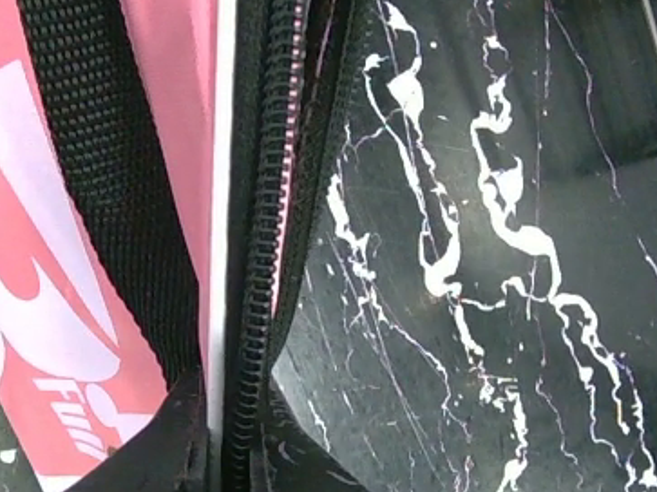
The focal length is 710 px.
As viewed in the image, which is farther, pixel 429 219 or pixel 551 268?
pixel 551 268

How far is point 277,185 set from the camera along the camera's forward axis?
0.371 feet

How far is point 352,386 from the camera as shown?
295 millimetres

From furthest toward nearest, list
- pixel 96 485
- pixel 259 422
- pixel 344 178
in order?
pixel 344 178 → pixel 259 422 → pixel 96 485

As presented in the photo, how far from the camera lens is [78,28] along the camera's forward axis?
0.133 m

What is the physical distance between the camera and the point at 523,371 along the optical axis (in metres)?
0.328

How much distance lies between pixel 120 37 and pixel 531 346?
0.249 metres

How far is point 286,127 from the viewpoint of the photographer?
4.42 inches

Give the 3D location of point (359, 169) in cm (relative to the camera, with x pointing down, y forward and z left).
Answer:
(-3.1, 29.1, -1.2)

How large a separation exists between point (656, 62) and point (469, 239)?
0.122 metres

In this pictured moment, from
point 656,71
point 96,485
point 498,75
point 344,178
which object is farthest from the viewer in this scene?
point 656,71

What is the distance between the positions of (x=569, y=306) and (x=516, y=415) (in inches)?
2.17

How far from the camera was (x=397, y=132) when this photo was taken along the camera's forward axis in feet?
0.974

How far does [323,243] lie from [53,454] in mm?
132

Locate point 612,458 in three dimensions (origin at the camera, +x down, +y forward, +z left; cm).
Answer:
(10.3, 35.2, -13.6)

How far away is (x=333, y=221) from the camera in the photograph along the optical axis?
0.288m

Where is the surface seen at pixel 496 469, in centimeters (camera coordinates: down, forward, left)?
(10.2, 32.6, -7.6)

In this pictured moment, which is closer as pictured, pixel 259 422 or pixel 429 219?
pixel 259 422

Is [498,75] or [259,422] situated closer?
[259,422]

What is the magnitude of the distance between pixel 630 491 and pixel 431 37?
23.8cm

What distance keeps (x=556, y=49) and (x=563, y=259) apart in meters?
0.092

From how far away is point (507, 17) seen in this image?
1.031 feet

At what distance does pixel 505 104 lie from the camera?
0.316 m
